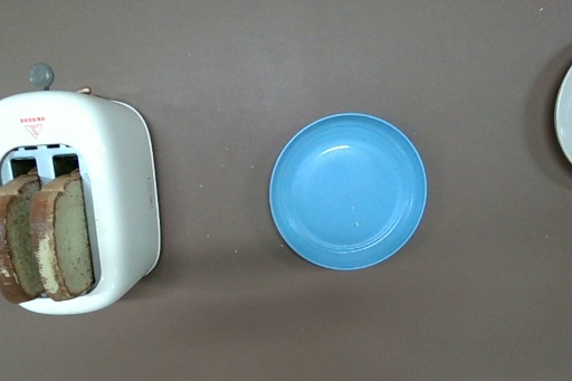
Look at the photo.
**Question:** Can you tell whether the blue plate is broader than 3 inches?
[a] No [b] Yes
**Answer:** [b]

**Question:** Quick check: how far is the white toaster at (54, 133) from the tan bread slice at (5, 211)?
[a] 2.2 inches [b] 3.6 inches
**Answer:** [b]

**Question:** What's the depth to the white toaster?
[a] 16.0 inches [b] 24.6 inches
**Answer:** [a]

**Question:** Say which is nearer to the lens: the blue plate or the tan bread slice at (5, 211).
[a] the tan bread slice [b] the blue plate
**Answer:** [a]

